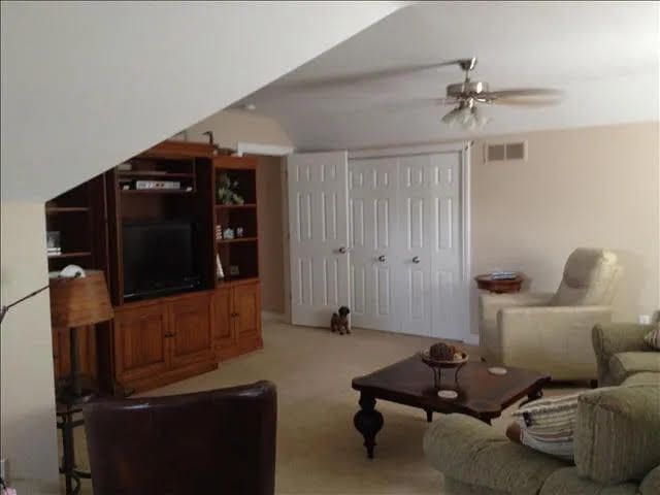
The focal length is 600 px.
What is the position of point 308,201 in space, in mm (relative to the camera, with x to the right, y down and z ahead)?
(-241, -524, 6828)

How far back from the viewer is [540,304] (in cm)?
503

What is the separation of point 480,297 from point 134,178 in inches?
120

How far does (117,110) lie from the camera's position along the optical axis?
207 cm

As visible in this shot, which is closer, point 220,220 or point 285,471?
point 285,471

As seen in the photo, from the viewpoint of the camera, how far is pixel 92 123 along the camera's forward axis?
208 cm

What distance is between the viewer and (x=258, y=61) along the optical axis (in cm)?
223

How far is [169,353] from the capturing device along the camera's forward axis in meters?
4.75

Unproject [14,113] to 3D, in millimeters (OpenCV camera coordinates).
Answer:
(-984, -417, 1868)

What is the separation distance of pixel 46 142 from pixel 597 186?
4.64 metres

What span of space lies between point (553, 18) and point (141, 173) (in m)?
3.11

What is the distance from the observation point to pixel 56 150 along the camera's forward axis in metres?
2.14

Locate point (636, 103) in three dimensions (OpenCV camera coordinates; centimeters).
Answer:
(254, -119, 495)

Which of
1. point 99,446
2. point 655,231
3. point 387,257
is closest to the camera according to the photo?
point 99,446

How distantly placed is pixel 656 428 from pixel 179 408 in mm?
1463

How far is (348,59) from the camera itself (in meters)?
4.02

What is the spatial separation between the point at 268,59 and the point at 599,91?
369cm

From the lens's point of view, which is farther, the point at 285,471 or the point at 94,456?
the point at 285,471

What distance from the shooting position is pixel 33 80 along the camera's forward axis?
1.76 meters

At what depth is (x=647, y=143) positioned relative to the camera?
5043 mm

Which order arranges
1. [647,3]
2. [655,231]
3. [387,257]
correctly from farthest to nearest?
1. [387,257]
2. [655,231]
3. [647,3]

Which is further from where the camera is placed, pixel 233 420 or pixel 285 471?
pixel 285 471

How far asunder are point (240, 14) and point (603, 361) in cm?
305
